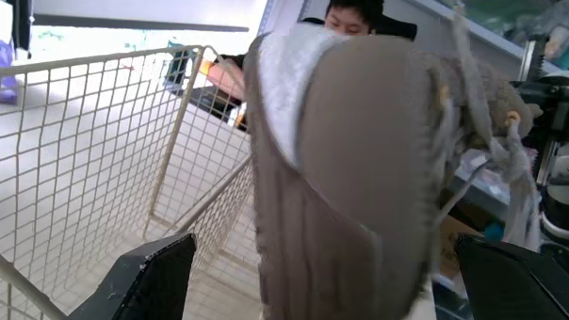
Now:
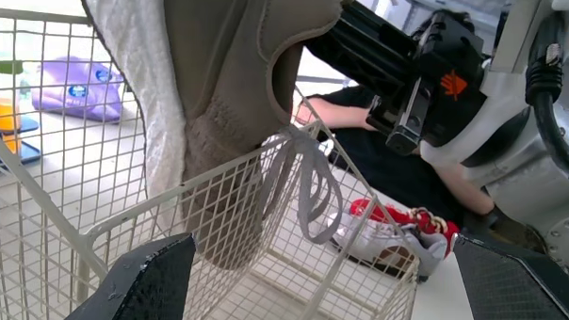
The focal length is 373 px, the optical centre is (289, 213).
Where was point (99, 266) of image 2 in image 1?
out of view
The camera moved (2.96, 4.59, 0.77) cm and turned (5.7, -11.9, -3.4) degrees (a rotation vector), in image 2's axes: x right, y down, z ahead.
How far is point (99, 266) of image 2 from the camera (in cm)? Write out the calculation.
Same point in image 1: out of view, so can't triangulate
Depth by eye ~ 12.1 cm
